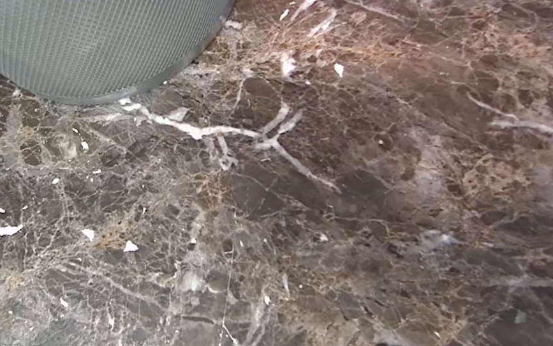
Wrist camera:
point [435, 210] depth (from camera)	268 millimeters
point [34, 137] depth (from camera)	262 millimeters
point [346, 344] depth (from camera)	251 millimeters
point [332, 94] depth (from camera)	279 millimeters
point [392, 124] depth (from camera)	277 millimeters
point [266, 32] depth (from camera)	286 millimeters
